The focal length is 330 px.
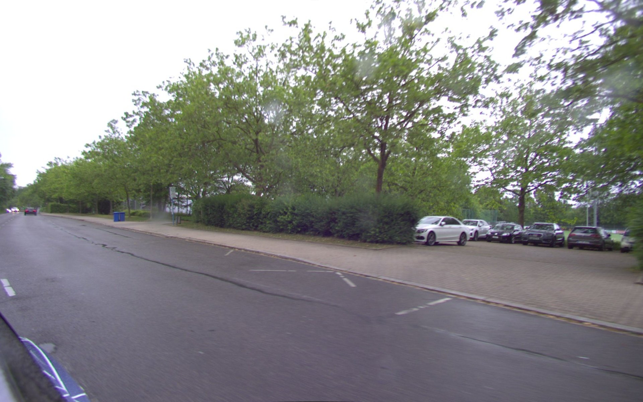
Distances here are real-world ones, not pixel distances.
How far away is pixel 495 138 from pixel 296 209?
56.1 feet

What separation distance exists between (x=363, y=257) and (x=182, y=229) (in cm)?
2010

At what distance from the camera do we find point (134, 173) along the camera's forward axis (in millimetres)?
43667

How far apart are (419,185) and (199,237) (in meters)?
20.2

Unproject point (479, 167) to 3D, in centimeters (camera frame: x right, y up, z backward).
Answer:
(1220, 235, -2508)

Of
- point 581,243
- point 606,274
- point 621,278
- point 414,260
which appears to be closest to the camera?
point 621,278

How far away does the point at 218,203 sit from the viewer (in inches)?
1015

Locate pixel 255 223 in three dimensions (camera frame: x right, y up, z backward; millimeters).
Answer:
(-3860, -1463, -21064)

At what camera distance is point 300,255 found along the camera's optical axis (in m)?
12.1

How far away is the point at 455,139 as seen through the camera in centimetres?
1677

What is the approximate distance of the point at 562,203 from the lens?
94.6ft

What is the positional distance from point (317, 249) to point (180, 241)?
924cm

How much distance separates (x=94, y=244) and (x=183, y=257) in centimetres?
690

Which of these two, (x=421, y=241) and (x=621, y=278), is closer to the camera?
(x=621, y=278)

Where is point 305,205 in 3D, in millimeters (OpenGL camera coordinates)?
(-569, -306, -17921)

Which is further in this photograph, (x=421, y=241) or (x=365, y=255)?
(x=421, y=241)

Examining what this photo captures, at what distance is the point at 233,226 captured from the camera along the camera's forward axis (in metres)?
23.4

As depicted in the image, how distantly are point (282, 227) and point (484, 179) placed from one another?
59.2 feet

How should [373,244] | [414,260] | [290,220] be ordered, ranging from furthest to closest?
[290,220] → [373,244] → [414,260]

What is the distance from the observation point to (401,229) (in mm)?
13759

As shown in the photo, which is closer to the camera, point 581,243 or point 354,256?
point 354,256

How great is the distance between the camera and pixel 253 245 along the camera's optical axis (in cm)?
1533

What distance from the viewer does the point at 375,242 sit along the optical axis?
45.0ft
